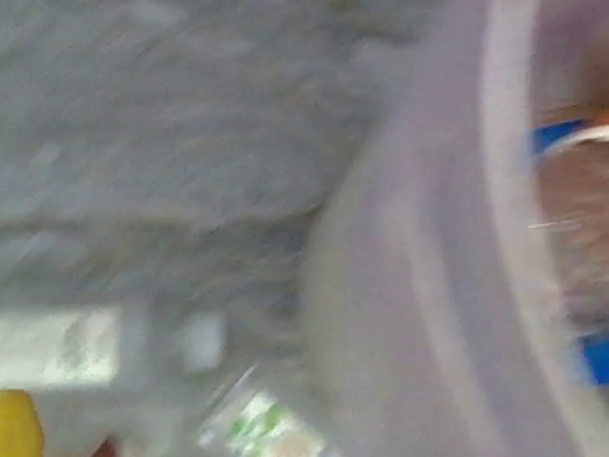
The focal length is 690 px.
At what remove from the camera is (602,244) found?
0.235 metres

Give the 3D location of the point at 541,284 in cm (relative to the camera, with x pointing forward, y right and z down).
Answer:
(13.7, 4.8, 1.1)

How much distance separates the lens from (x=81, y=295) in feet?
1.311

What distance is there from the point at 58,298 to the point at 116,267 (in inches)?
1.35

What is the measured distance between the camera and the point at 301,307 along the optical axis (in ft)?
1.395

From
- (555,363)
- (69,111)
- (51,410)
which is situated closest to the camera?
(555,363)

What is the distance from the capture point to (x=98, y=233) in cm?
40.8

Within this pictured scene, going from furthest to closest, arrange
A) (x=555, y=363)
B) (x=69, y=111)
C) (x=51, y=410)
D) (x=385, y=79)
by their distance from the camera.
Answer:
(x=385, y=79) > (x=69, y=111) > (x=51, y=410) > (x=555, y=363)

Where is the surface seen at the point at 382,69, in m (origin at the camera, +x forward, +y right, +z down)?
(0.470, 0.054, -0.111)

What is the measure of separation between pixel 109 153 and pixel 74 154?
1.9 cm

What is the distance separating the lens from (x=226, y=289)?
417 mm

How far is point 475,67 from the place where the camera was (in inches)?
5.77

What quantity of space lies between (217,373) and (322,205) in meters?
0.119

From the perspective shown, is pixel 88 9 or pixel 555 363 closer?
pixel 555 363

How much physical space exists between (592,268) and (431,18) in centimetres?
29.8

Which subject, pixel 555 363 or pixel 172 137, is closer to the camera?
pixel 555 363

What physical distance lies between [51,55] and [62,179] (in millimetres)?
78

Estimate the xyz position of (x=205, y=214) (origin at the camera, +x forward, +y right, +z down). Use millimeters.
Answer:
(424, -59, -9)

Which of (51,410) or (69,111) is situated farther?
(69,111)

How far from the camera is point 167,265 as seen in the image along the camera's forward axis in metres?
0.413

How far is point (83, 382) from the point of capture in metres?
0.338

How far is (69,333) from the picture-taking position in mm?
340

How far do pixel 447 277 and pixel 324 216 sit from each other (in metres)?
0.254
